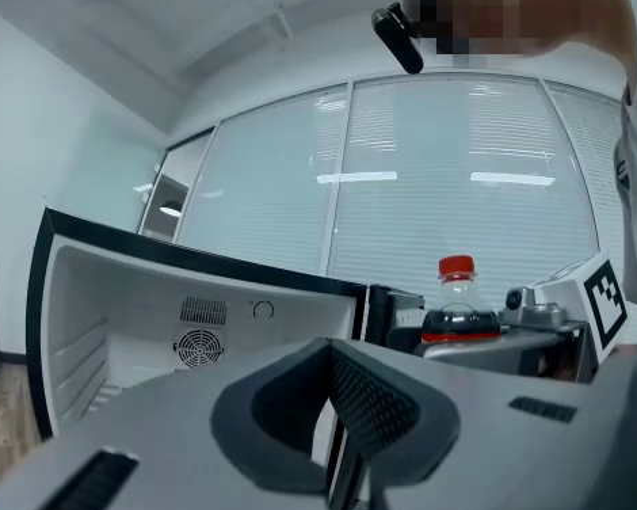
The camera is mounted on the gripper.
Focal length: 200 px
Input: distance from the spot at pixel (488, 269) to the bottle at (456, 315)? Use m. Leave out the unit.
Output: 0.629
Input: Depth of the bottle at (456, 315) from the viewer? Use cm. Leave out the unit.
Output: 12.4
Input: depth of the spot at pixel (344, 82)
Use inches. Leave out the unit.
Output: 37.7
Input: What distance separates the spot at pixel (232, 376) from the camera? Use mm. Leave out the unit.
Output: 67
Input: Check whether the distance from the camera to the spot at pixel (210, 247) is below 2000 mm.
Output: Yes.
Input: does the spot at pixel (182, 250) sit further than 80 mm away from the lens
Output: Yes.
